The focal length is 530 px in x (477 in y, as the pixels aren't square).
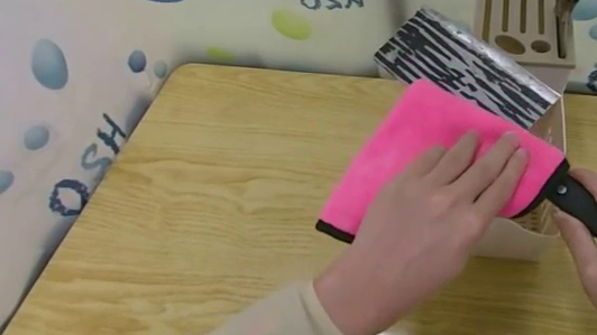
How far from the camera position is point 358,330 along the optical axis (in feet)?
1.149

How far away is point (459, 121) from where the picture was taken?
430 millimetres

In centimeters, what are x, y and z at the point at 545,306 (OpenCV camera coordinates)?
(24.6, 15.8, 53.2)

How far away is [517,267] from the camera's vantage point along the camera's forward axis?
55.7 centimetres

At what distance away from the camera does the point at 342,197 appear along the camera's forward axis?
0.434 m

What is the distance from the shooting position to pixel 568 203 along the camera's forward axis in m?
0.380

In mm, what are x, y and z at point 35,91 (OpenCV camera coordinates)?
(-256, -90, 608)

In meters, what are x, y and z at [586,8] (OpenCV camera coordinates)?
(0.331, -0.201, 0.547)

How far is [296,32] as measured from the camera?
2.246 feet

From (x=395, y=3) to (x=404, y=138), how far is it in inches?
10.15

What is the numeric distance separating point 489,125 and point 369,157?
104mm

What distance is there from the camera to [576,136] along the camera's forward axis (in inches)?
24.57

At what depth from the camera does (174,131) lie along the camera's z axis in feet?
2.485

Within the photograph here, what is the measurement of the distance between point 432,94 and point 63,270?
461 mm

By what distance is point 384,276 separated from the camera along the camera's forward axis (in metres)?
0.346
